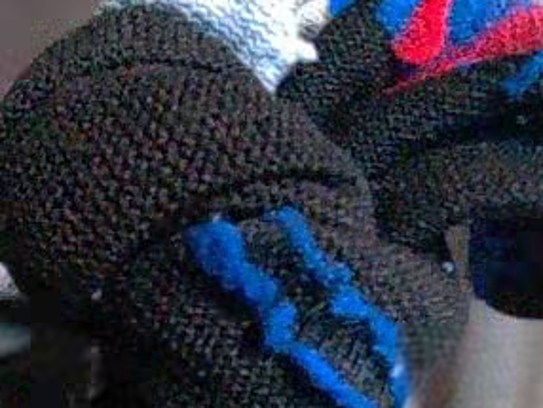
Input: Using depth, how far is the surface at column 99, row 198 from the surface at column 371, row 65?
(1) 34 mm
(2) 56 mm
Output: 1
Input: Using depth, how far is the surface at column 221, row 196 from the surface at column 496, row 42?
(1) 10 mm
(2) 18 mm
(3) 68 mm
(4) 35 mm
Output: 4
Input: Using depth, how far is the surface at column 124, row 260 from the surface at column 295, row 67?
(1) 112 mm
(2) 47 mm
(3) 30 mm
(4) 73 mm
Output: 3
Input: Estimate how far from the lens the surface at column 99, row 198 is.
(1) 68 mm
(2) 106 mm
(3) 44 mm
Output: 1
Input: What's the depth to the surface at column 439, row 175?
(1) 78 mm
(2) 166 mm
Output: 1
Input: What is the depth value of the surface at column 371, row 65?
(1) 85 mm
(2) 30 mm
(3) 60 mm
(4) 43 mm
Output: 1
